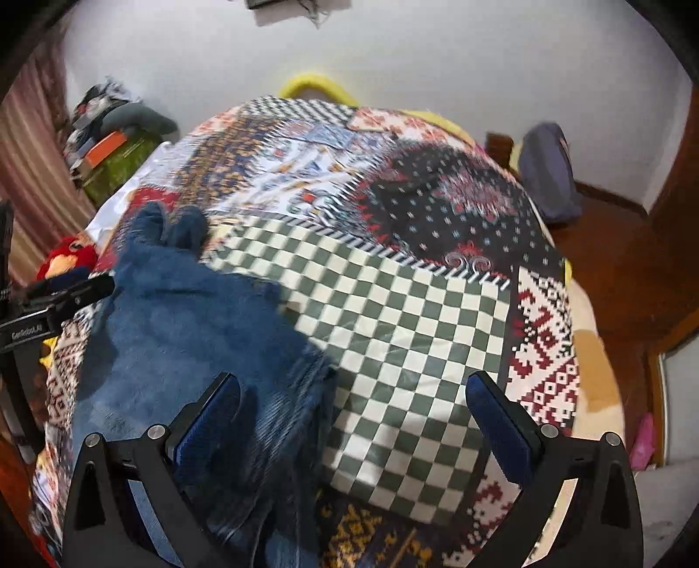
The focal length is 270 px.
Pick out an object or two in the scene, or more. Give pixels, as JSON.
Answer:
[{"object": "red plush toy", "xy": [70, 258]}, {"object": "jeans", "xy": [188, 332]}]

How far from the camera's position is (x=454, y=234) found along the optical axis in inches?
9.73

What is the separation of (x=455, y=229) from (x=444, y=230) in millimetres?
12

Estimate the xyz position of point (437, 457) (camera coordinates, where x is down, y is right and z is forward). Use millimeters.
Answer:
(109, 57, 150)

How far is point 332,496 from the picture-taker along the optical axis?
5.88 inches

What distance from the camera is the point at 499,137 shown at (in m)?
0.500

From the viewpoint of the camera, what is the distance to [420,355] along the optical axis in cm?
19.3

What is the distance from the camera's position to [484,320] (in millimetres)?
197

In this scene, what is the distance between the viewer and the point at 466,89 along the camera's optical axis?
0.844 metres

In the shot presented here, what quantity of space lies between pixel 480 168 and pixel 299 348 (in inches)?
13.86

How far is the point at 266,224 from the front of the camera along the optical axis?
250 millimetres

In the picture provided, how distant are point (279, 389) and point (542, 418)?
7.01 inches

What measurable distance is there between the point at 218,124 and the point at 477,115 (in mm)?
1096

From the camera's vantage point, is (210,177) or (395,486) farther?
(210,177)

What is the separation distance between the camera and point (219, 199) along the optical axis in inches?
14.70

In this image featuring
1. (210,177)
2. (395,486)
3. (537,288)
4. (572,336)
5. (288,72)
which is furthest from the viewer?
(288,72)

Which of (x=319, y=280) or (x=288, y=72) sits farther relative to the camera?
(x=288, y=72)

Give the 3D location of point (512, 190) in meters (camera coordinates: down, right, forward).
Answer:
(-0.146, 0.226, 0.309)
